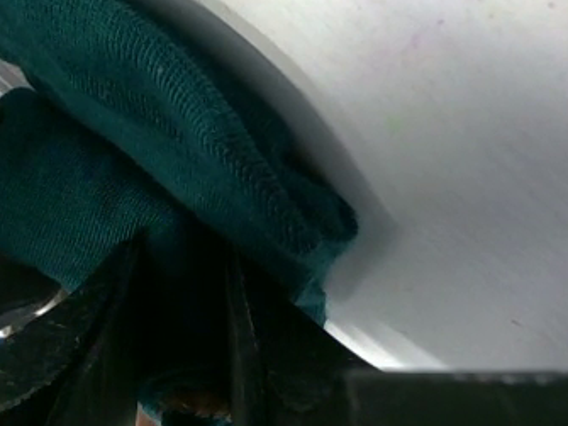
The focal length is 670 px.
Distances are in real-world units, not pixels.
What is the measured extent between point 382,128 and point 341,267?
2.16 inches

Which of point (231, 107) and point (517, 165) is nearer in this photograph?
point (517, 165)

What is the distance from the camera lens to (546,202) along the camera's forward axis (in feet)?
0.231

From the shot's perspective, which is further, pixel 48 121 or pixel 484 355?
pixel 48 121

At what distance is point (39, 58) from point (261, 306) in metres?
0.057

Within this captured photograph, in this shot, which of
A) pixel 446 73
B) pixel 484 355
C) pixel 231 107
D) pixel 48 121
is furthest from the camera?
pixel 48 121

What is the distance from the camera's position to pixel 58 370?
74 millimetres

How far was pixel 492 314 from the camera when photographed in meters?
0.101

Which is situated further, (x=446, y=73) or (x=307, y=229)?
(x=307, y=229)

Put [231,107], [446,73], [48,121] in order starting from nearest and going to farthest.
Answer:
[446,73]
[231,107]
[48,121]

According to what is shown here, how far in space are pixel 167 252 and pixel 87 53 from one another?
0.148 feet

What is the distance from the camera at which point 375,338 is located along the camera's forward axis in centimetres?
15.4

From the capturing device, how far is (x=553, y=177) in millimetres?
66

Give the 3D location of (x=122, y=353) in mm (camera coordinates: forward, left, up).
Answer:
(99, 24, -21)

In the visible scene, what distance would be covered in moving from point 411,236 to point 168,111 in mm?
40

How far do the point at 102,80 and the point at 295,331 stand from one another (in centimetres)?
5.0

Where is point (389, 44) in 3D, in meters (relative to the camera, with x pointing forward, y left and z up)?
(0.066, -0.010, 0.016)

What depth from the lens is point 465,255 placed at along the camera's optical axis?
9.2 centimetres

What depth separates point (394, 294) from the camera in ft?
0.402

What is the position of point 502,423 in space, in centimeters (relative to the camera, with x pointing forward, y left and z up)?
(3.4, -1.0, -1.0)

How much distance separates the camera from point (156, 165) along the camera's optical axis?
11.4 cm

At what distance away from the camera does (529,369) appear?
0.108 metres

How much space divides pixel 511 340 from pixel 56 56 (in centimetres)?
8.4
